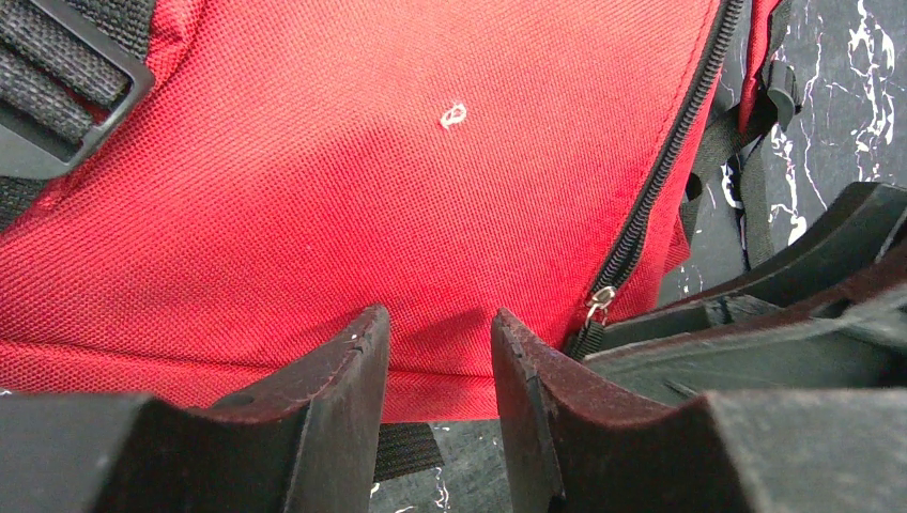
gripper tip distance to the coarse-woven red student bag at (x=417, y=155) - 5.2 centimeters.
